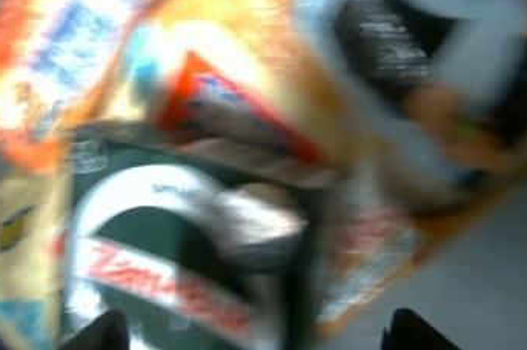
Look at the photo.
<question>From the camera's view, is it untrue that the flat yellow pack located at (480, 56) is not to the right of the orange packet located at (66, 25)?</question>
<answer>yes</answer>
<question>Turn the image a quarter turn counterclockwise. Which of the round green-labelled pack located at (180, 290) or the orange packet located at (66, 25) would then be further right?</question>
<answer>the round green-labelled pack</answer>
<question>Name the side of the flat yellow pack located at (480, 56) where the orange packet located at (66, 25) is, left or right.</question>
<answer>left</answer>
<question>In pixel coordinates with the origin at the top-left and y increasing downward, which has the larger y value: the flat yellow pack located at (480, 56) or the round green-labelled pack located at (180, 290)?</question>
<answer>the round green-labelled pack</answer>
